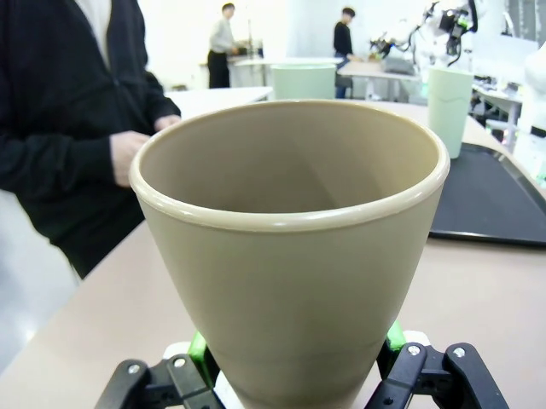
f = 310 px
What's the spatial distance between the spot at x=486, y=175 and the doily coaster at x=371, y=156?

not in frame

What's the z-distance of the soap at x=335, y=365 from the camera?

no soap in this image

